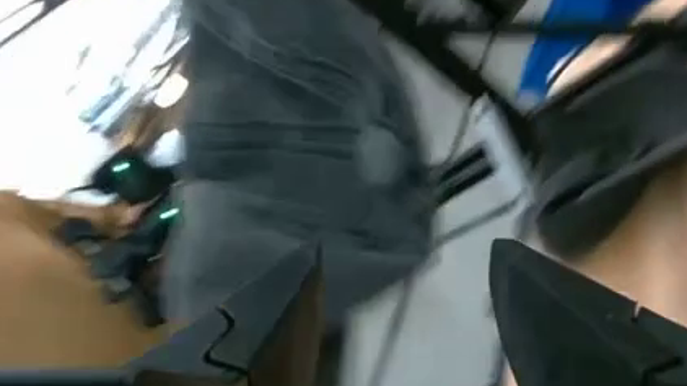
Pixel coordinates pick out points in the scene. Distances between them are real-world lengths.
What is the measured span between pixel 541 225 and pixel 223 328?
523mm

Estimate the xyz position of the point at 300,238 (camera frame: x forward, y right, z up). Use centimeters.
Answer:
(15.7, -1.3, -1.3)

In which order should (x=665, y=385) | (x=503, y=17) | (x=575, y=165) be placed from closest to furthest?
(x=665, y=385) → (x=503, y=17) → (x=575, y=165)

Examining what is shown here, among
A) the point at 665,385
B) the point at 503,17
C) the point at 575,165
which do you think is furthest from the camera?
the point at 575,165

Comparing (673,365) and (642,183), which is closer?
(673,365)

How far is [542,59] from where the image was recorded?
2462 millimetres

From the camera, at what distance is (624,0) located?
7.642ft

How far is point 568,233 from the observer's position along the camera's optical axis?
506mm

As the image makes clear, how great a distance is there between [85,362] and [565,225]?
52.8cm

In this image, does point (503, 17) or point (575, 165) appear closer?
point (503, 17)

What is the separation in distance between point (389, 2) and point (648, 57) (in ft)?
1.019

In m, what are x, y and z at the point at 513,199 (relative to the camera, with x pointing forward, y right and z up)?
(0.686, 0.225, -0.008)

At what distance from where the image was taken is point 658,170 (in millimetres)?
497

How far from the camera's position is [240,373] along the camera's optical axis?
0.057 meters

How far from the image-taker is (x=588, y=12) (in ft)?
7.608

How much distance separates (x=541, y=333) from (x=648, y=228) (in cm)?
45.9

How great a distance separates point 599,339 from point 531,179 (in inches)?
25.36

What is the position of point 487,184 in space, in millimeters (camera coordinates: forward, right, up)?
(785, 218, 13)

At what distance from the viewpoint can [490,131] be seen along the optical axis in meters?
0.685

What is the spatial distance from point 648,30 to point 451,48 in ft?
0.721

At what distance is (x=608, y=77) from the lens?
2.131 feet

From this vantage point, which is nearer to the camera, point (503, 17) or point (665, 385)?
point (665, 385)

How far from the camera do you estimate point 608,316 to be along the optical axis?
0.228 ft
